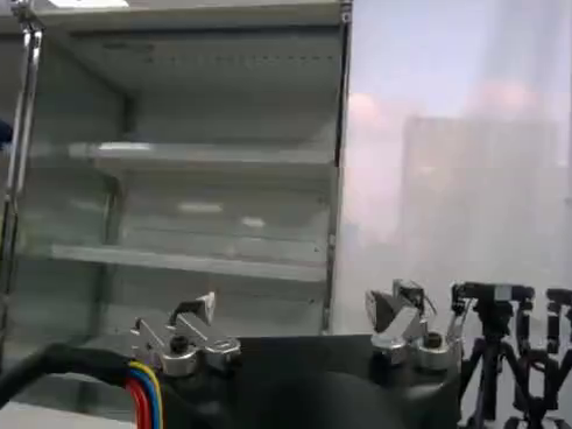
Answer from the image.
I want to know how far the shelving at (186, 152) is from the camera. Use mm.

1248 mm

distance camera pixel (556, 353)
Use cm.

127 cm

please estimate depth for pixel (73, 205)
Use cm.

138 cm

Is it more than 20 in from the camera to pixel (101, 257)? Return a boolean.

True

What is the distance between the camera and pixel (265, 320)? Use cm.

147 cm

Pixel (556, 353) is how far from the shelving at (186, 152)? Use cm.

139 cm

